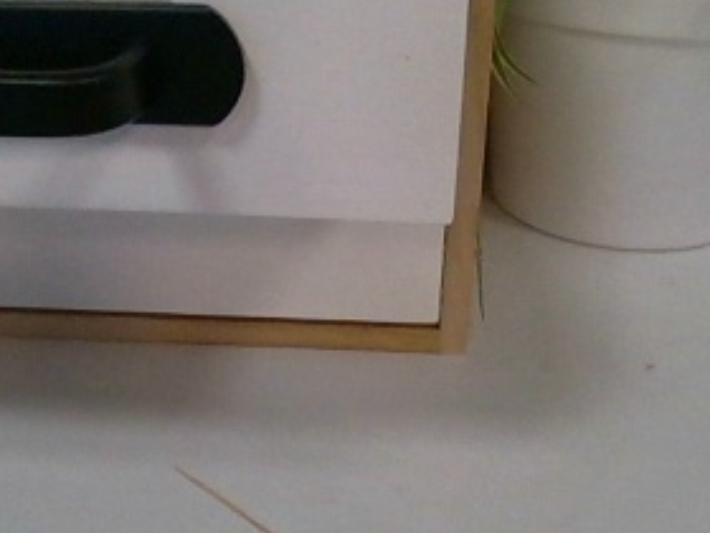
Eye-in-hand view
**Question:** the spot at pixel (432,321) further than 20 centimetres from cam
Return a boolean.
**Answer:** True

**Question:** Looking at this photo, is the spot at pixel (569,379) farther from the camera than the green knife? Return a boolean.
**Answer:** Green knife not visible.

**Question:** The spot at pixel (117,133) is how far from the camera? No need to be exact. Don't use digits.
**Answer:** Twenty-seven centimetres.

